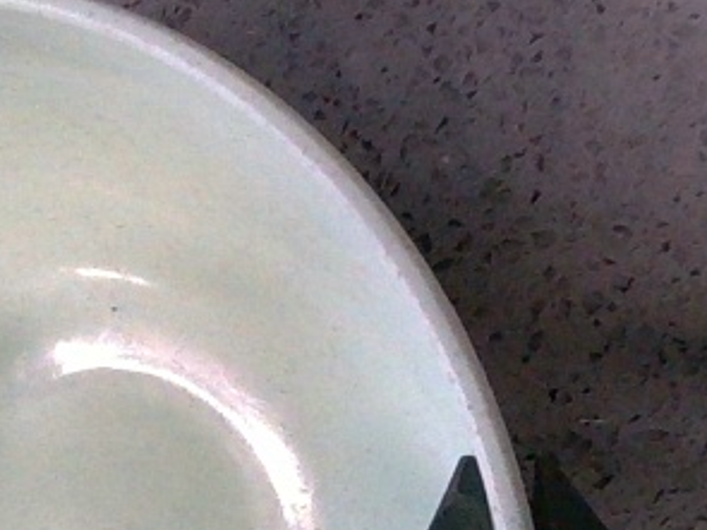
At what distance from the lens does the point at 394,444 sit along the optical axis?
0.13m

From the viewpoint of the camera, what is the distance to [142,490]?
0.466 ft

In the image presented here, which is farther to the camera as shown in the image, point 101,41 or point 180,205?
point 180,205

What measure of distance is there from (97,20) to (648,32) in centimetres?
8.8

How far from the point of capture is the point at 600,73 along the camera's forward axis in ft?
0.47

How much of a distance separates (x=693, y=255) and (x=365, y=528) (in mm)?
61

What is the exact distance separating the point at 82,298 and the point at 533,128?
7.2cm

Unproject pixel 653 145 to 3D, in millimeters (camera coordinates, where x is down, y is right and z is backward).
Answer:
(-18, 45, -141)

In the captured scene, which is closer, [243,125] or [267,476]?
[243,125]

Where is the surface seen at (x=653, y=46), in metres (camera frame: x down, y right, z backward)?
(-0.033, 0.046, -0.143)

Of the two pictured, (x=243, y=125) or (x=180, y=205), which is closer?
(x=243, y=125)

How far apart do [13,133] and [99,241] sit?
0.02 meters

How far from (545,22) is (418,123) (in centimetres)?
2.5

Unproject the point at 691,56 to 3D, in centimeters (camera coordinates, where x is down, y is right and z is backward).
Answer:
(-3.1, 5.1, -14.2)

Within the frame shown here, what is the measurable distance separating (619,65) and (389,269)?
75 mm

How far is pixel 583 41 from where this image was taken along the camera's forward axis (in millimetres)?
145

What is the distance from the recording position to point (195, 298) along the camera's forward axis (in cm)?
13.8

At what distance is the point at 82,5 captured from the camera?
90 millimetres

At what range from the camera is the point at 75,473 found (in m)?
0.14

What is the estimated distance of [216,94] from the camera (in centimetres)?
8.9

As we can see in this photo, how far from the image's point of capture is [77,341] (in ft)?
0.48
